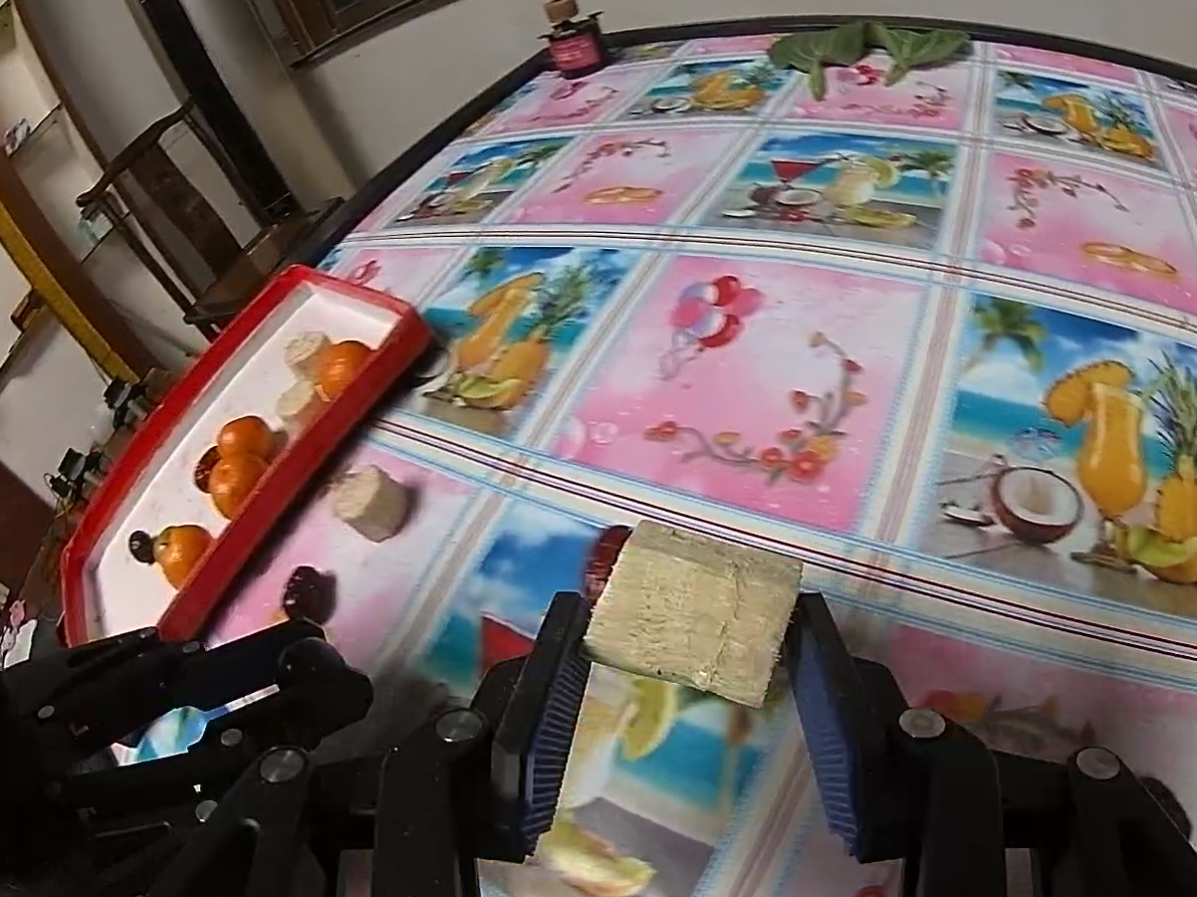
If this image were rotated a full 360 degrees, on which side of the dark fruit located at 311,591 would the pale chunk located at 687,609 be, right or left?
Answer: Right
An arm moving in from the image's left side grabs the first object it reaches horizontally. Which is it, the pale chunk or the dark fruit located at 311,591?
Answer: The dark fruit
